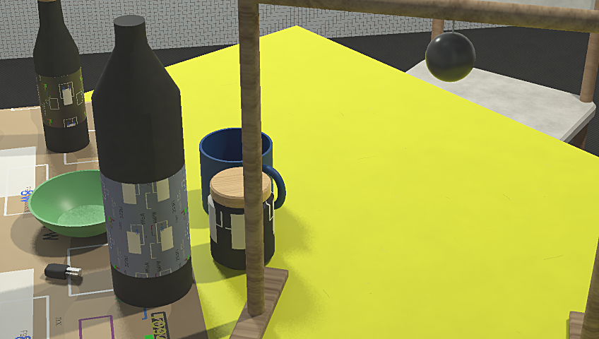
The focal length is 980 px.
Range to the plug seen at (62, 272), in centimeters? Leave out the unit. -> 109
Could you estimate how much farther the jar seen at (232, 218) is from the camera than the ball seen at (450, 56), in centimeters? Leave out the unit. -> 25
How much more depth does the spot at pixel (57, 51) have than the bottle seen at (143, 171), in centimeters? Leave out the unit. -> 31
